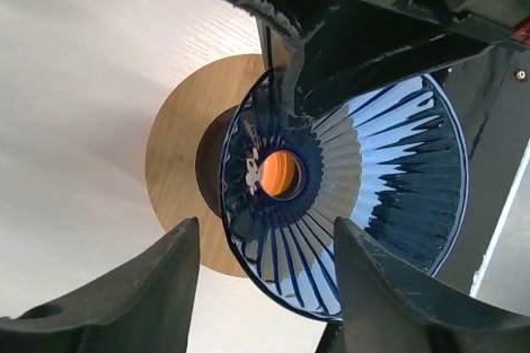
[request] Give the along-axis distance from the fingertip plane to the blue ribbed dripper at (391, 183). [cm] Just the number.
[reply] 2.9
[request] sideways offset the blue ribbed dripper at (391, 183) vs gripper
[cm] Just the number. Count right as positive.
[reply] +5.1
